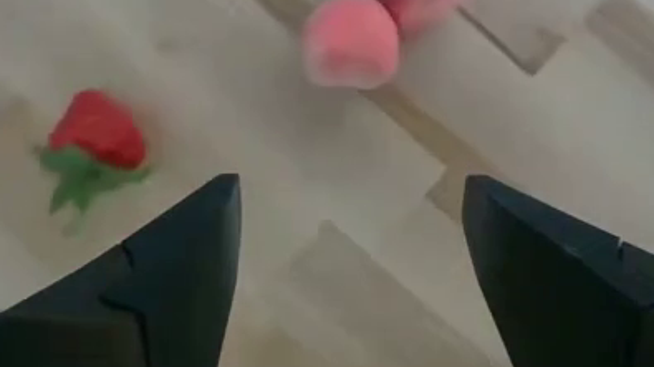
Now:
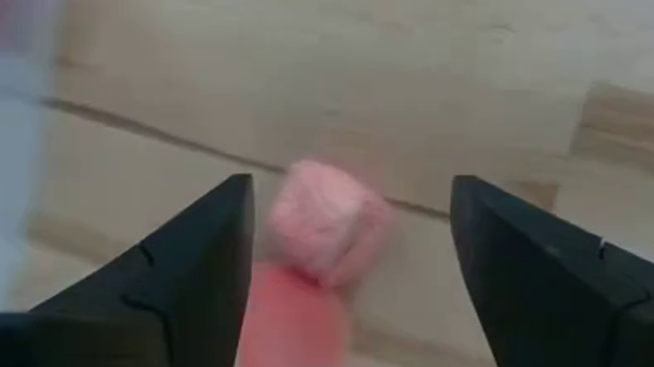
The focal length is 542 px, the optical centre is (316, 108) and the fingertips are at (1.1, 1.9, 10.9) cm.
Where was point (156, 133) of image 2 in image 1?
out of view
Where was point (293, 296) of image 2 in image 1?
[376, 16]
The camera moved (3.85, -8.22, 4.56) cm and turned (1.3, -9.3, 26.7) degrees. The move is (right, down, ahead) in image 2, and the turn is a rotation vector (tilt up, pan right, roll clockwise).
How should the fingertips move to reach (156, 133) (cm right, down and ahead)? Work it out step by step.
In image 1: out of view, so can't triangulate
Estimated depth ≈ 15.2 cm
Right of the camera = (x − centre x) × depth / focal length = (156 − 316) × 15.2 / 542 = -4.5 cm
Down from the camera = (y − centre y) × depth / focal length = (133 − 108) × 15.2 / 542 = 0.7 cm
Offset = (right, down, depth) − fingertips = (-4.5, 0.7, 15.2) − (1.1, 1.9, 10.9) = (-5.6, -1.2, 4.3) cm
Would closing now pinch that exact spot? no
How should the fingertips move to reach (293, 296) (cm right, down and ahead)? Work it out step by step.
In image 1: (376, 16)
Lens distortion: small
With the camera's turn undone = (376, 16) rotated by (-1.3, 9.3, -26.7) degrees = (417, -12)
Shift in y = -12 − 296 = -308 px
Pixels from centre = -12 − 108 = -120 px
Depth = (focal length × move down − pixels from centre × move ahead) / shift = (542 × (-8.22) − (-120) × 4.56) / (-308) = (-4455.24 − (-547.2)) / (-308) = -3908.04 / (-308) = 12.7 cm
Right of the camera = (x − centre x) × depth / focal length = (293 − 316) × 12.7 / 542 = -0.5 cm
Down from the camera = (y − centre y) × depth / focal length = (296 − 108) × 12.7 / 542 = 4.4 cm
Offset = (right, down, depth) − fingertips = (-0.5, 4.4, 12.7) − (1.1, 1.9, 10.9) = (-1.6, 2.5, 1.8) cm
Would closing now pinch that exact spot? no
